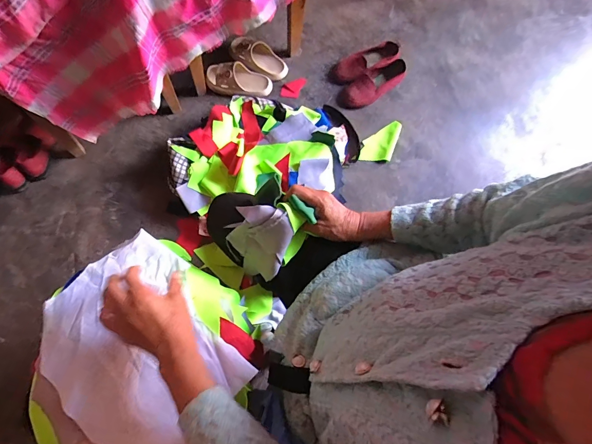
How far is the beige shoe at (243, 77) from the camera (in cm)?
110.1
